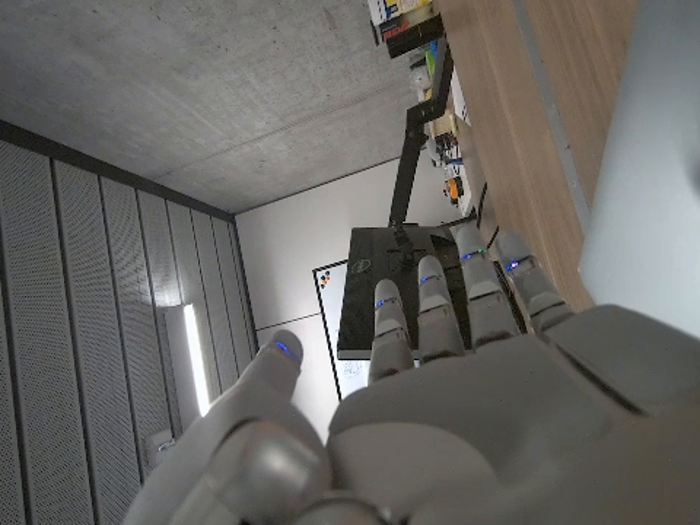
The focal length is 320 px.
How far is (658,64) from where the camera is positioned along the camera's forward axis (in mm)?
121

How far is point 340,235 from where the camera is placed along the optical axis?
2544mm

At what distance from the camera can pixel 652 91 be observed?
12.6 cm

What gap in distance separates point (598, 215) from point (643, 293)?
0.046m

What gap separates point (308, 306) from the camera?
101.98 inches

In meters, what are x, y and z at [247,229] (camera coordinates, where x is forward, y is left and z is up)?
(2.620, 0.815, 0.237)

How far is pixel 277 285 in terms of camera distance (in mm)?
2615

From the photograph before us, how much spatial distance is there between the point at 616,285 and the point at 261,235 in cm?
258.5

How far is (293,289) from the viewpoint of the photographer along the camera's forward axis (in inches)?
102.48

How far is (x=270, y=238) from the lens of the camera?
8.555ft

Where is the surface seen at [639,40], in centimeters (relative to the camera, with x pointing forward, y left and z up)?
(12.8, -11.5, 8.1)

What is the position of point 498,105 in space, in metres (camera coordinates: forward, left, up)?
(0.358, -0.164, 0.159)

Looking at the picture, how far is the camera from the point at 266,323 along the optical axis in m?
2.632

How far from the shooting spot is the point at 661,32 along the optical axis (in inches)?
4.61
